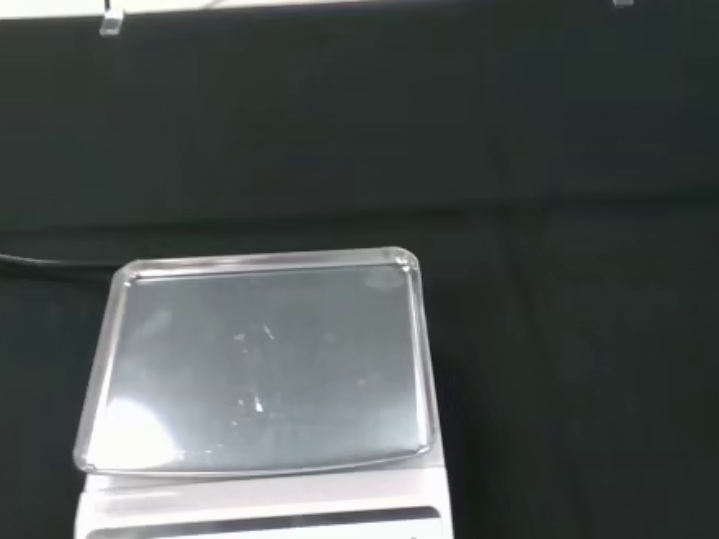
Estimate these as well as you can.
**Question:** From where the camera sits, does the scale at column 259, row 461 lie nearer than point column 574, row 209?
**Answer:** Yep

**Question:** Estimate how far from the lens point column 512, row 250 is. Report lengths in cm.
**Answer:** Looks like 71.5 cm.

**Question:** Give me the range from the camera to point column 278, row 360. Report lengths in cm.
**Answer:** I'd estimate 55.6 cm.

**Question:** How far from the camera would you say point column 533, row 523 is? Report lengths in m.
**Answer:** 0.548 m or so.

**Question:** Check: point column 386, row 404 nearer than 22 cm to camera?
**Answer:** Nope

